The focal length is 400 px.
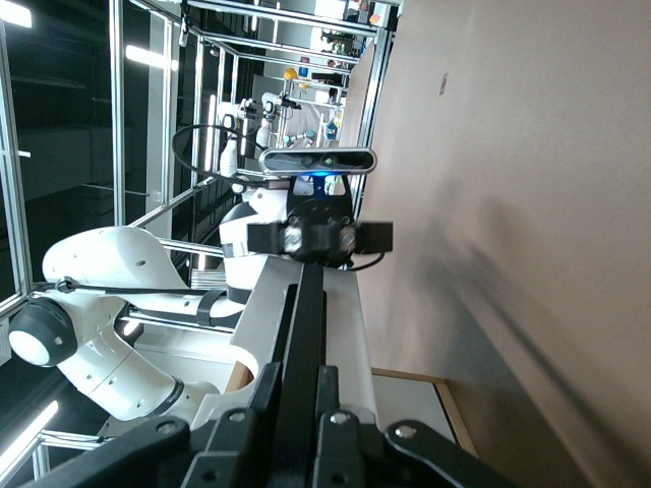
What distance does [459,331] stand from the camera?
1.272 ft

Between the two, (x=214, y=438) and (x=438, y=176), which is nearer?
(x=214, y=438)

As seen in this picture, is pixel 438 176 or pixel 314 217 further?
pixel 438 176

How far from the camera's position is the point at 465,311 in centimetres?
38.1

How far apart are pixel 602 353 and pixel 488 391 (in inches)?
5.02

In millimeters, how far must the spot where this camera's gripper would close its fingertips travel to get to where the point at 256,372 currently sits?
31

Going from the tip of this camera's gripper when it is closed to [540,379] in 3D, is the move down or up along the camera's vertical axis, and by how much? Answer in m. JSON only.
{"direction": "down", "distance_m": 0.026}

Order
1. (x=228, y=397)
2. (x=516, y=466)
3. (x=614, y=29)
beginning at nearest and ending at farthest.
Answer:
(x=228, y=397), (x=614, y=29), (x=516, y=466)

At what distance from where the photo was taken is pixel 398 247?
2.319 ft

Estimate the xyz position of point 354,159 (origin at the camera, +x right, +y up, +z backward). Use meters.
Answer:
(0.021, 0.069, -0.316)

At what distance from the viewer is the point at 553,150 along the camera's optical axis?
273 millimetres

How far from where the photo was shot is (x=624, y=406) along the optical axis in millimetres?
183

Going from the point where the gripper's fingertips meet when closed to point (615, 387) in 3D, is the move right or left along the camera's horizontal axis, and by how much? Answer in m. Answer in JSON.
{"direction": "right", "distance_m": 0.151}

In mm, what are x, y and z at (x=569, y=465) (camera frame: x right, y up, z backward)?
(131, -120, -213)

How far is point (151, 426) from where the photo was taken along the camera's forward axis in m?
0.11

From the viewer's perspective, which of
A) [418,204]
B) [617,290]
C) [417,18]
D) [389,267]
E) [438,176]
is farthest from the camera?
[417,18]

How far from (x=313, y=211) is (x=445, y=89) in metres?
0.37

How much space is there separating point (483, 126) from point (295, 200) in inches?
8.76

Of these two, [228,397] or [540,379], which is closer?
[228,397]

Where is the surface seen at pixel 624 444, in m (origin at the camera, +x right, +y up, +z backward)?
(0.136, -0.092, -0.180)

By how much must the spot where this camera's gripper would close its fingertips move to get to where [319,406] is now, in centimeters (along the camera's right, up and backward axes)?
(0.8, 0.7, 3.5)

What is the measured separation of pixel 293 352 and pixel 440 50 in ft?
1.99

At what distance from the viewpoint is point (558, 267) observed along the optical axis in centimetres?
24.8

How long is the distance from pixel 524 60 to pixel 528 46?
0.01m

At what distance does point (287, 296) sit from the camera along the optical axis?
0.23m

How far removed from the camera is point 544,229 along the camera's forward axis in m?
0.27

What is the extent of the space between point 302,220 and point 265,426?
0.18m
